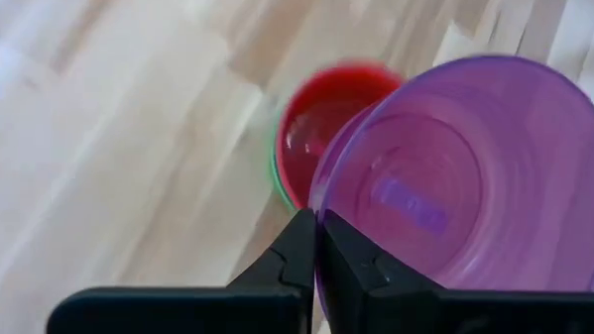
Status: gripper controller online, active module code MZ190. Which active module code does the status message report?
The status message reports the active module code MZ190.

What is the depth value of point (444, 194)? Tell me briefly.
5.5 inches from the camera.

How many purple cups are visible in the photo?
One

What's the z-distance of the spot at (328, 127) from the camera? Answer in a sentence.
I'd say 10.4 inches.

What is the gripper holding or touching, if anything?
A purple cup

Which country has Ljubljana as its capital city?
Ljubljana is the capital city of Slovenia.

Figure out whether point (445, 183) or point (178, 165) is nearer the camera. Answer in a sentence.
Pretty sure it's point (445, 183).

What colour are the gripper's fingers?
Black

